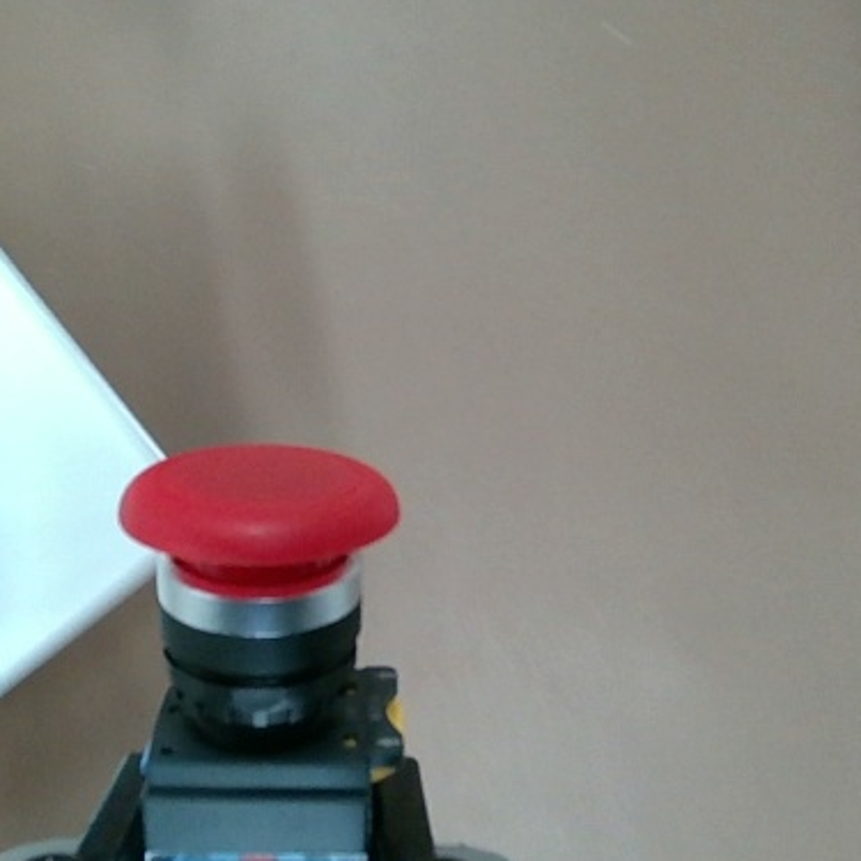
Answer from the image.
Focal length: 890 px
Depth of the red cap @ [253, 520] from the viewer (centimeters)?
12.1 centimeters.
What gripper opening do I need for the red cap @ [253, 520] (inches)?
1.6 inches.
